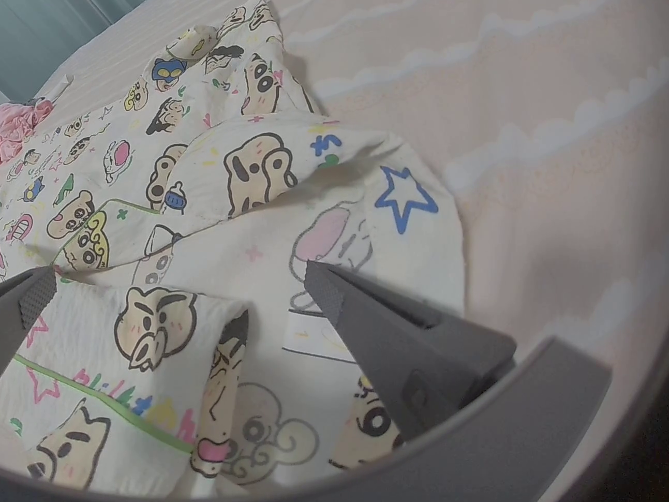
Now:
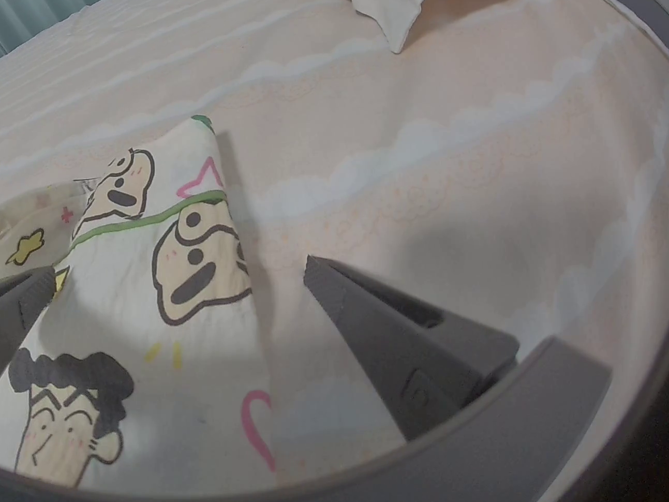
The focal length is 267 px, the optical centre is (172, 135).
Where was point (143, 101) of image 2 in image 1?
[234, 7]
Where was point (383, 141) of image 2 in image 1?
out of view
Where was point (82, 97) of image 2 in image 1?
[200, 16]
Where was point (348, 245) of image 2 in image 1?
[299, 15]
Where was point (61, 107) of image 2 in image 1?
[188, 23]
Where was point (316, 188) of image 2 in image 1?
[294, 8]
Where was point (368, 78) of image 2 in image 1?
out of view
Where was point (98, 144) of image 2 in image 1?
[215, 25]
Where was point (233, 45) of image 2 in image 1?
out of view
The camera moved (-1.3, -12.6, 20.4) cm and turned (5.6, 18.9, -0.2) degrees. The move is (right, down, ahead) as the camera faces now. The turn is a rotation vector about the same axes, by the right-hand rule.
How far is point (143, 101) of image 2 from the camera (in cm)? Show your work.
In image 1: (234, 7)
Lens distortion: too large to triangulate
Depth by eye ≈ 18.7 cm
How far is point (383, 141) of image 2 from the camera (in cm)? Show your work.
In image 1: out of view, so can't triangulate
Depth by eye ≈ 8.7 cm
